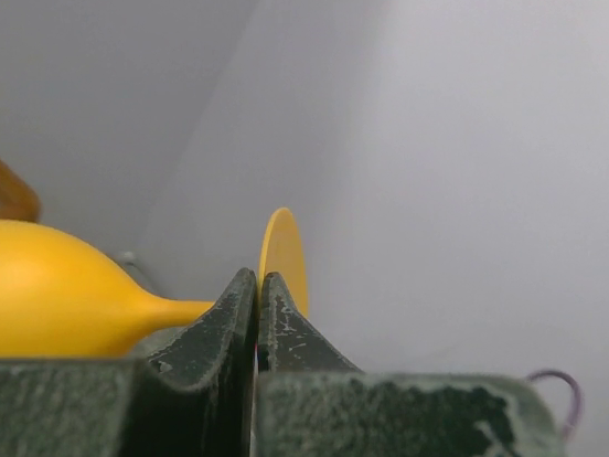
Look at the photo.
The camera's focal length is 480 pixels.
Q1. Of the point at 64,346 and the point at 545,93, which is a longer way from the camera?
A1. I think the point at 545,93.

Q2. The point at 227,319 closer than the point at 568,77?
A2. Yes

Q3. Where along the depth axis is the point at 420,275, counting from the camera, in cm?
A3. Its depth is about 74.9 cm.

Q4. What distance is there between the point at 68,445 and the point at 545,93, in cm?
A4. About 72.3 cm, straight-line.

Q5. What's the camera depth reading for the point at 479,159, in cm?
A5. I'd say 69.0 cm.

Q6. How far away from the viewer does the point at 68,445 sit, in cm?
A6. Looks like 3.0 cm.

